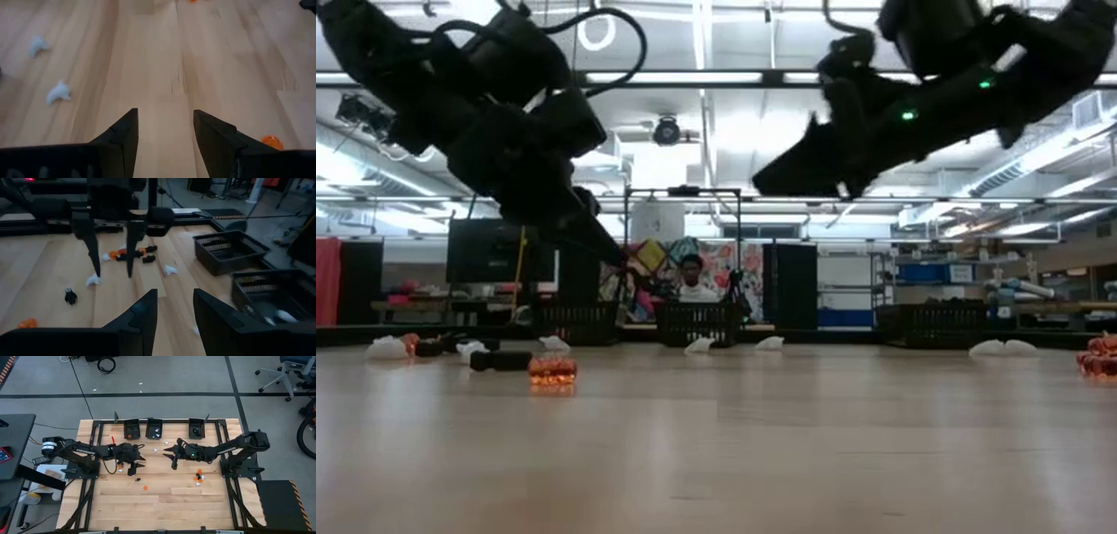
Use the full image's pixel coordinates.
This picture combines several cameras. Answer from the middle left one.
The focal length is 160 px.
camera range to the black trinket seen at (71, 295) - 28.6 cm
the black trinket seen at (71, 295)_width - 2.1 cm
